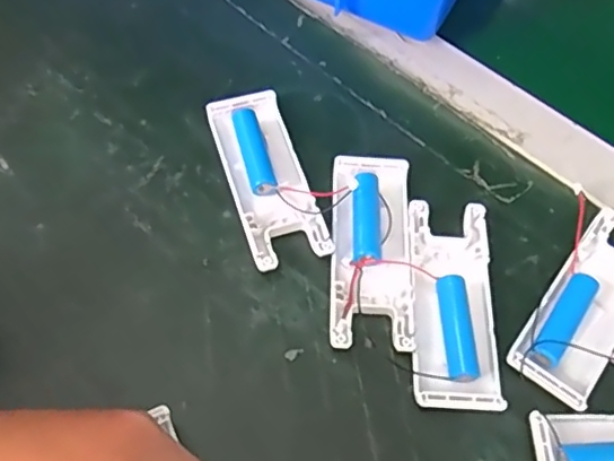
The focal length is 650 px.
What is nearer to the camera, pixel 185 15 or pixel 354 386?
pixel 354 386

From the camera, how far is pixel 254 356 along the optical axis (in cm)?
30.4

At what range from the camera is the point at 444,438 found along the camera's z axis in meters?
0.291

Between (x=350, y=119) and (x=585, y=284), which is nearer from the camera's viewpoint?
(x=585, y=284)

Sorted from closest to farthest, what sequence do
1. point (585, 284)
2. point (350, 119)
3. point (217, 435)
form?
point (217, 435) → point (585, 284) → point (350, 119)

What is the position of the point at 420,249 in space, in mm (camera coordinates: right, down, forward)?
(58, 9, 331)

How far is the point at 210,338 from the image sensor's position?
12.06 inches

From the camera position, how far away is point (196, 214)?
33.9 centimetres

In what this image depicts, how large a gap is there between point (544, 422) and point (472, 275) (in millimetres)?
77

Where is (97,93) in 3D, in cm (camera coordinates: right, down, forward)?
(-11.8, -7.7, 36.7)

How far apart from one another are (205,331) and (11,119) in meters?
0.168

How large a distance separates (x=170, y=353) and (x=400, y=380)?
0.107 m

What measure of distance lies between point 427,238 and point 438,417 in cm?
8.8

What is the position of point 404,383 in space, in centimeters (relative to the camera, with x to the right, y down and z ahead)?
(4.5, 7.0, 29.9)

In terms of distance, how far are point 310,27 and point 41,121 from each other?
168mm

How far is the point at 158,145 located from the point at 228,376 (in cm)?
13.5

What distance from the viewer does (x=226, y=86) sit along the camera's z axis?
379 mm

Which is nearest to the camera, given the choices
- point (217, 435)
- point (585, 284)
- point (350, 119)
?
point (217, 435)

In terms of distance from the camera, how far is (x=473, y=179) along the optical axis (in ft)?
1.171

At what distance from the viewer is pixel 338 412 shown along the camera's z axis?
0.963 ft

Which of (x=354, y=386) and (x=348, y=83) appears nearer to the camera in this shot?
(x=354, y=386)

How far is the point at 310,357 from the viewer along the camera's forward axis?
305mm

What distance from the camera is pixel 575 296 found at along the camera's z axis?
31.5 cm
